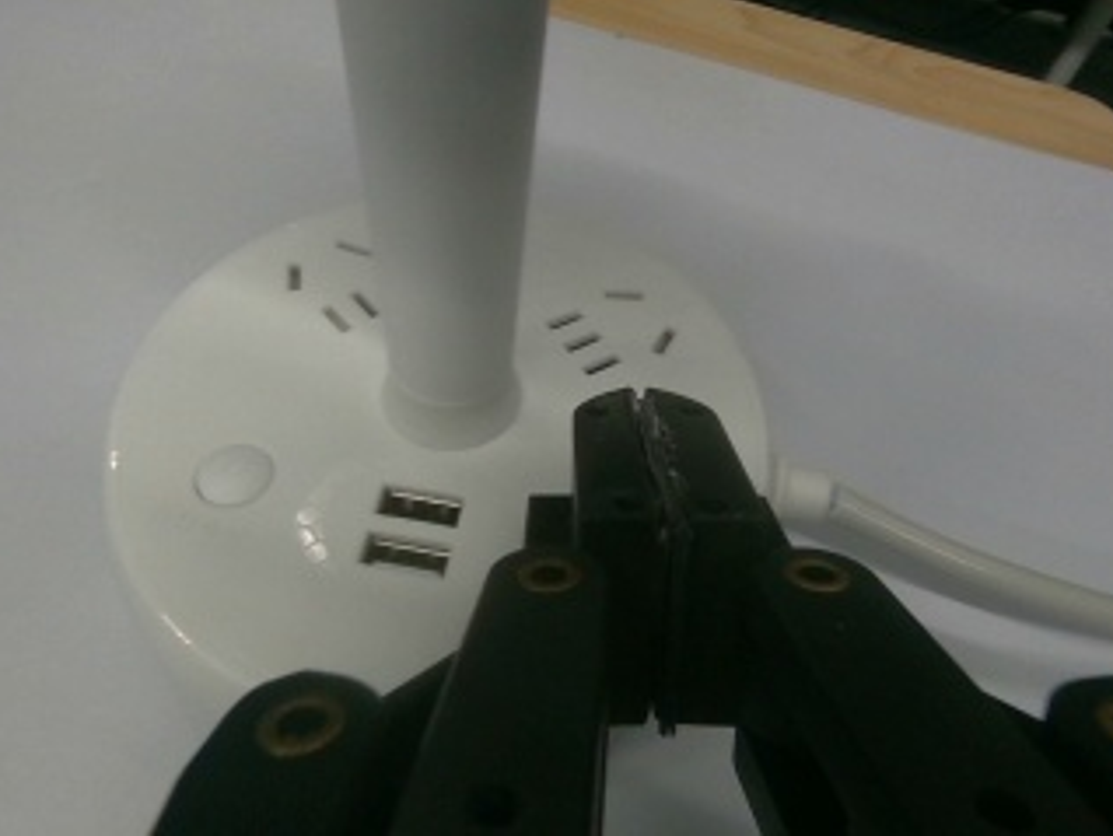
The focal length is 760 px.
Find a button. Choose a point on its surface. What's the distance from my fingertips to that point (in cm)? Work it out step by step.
Where the fingertips would meet: at (622, 460), depth ≈ 11.2 cm
Button: at (236, 473), depth ≈ 12.4 cm
Forward = object depth - fingertip depth = 12.4 - 11.2 = 1.2 cm
Right of the fingertips ≈ -6.2 cm
Down from the fingertips ≈ 0.3 cm
Total distance = sqrt(forward^2 + right^2 + down^2) = sqrt(1.2^2 + (-6.2)^2 + 0.3^2) = 6.3 cm
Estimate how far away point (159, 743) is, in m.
0.127
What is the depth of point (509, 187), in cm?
9.6
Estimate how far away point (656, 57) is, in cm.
27.4
